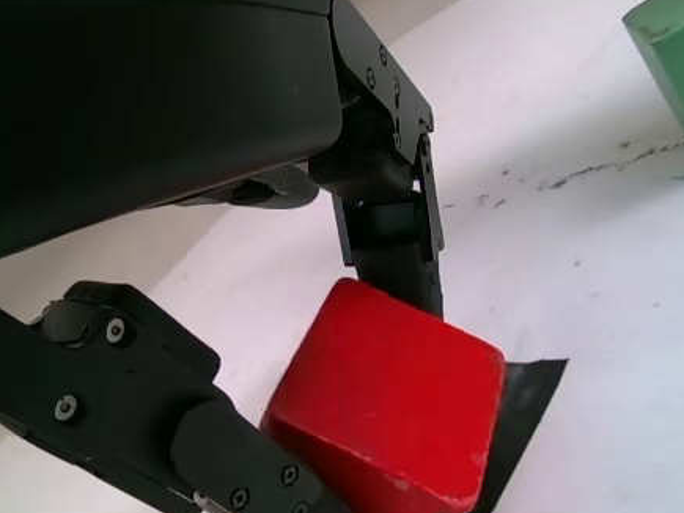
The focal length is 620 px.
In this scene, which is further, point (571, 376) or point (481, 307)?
point (481, 307)

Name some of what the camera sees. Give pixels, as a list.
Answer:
- red block (392, 417)

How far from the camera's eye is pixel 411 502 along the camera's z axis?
4.73 inches

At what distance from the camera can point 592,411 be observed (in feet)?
0.51

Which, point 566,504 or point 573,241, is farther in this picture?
point 573,241

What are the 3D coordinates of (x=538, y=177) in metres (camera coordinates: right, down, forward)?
(0.081, -0.033, 0.265)

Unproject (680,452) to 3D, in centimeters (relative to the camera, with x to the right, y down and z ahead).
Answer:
(7.0, 4.1, 13.2)

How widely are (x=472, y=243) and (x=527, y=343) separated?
0.235ft

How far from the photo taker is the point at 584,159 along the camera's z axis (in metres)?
0.25

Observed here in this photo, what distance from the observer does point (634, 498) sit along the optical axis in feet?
0.43

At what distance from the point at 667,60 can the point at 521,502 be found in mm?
127

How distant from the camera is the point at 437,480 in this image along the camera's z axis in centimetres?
11.9

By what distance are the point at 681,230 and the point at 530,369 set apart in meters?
0.06

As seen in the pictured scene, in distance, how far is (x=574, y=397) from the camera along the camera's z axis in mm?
161

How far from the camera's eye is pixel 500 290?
21.6 cm

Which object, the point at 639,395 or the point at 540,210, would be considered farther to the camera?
the point at 540,210

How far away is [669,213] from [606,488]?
0.10 meters

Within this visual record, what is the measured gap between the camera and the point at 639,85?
276mm
